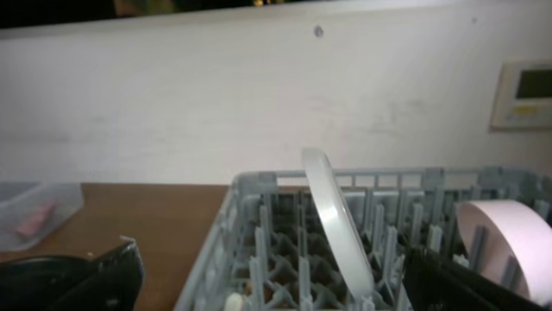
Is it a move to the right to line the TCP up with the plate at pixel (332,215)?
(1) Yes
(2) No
1
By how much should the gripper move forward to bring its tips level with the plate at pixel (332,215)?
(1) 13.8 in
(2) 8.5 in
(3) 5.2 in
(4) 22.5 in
3
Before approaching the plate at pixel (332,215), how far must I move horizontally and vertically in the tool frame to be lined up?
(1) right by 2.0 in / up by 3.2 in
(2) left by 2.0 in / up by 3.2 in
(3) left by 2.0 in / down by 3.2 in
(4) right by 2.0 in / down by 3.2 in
4
